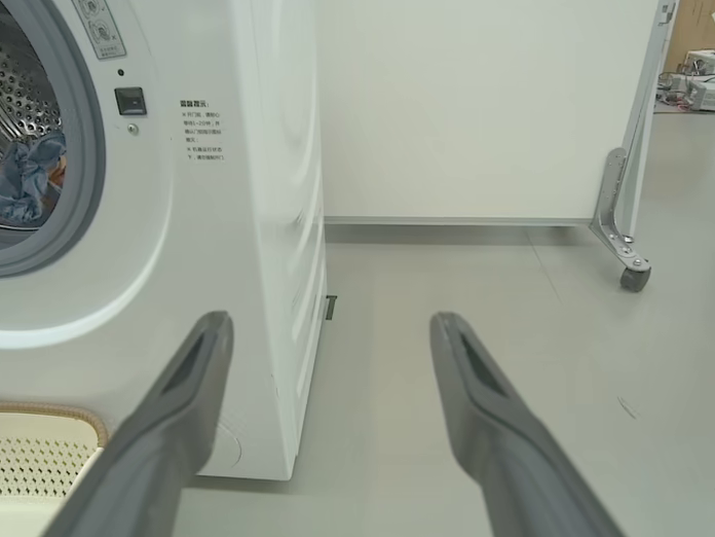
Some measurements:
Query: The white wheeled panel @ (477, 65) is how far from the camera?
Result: 1.003 m
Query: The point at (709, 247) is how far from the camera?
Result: 1.221 m
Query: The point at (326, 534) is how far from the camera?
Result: 0.574 m
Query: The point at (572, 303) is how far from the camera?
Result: 1.015 m
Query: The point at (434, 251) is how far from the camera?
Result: 1.222 m
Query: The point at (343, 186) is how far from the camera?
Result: 1.120 m
